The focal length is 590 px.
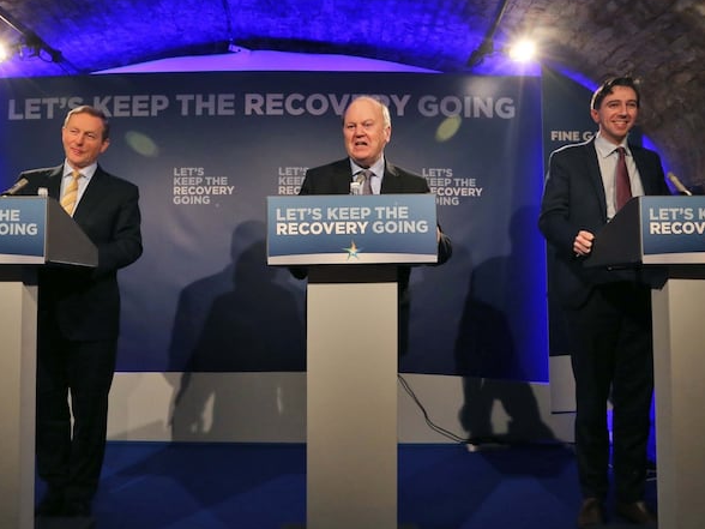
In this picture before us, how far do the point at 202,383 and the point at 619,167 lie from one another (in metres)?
2.83

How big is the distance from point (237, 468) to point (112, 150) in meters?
2.28

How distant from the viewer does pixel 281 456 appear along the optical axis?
3536 millimetres

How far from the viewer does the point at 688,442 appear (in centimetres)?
178

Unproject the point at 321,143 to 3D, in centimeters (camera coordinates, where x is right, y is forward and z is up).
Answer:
(-21, 401, 83)

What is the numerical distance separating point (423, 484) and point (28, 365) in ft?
6.42

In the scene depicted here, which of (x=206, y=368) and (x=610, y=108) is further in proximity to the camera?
(x=206, y=368)

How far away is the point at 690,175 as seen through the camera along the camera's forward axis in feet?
12.2

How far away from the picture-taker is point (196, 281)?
12.9 feet

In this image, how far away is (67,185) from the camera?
2.49 metres

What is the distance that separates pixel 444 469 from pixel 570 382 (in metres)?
1.04

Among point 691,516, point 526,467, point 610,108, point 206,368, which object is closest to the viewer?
point 691,516

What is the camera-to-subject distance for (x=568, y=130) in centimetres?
391

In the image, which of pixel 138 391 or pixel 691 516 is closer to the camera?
pixel 691 516

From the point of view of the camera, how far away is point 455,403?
390 centimetres

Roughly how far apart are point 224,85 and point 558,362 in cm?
285

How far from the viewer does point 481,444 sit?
373 cm

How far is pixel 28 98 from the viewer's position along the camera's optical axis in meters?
3.99

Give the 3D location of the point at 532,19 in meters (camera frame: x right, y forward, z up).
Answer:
(1.10, 3.63, 1.50)

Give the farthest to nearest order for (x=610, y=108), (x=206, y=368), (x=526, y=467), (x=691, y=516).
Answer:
(x=206, y=368)
(x=526, y=467)
(x=610, y=108)
(x=691, y=516)

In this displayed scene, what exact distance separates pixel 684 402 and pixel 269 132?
9.86 ft

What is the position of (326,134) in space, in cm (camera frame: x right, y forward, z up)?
(-18, 402, 88)
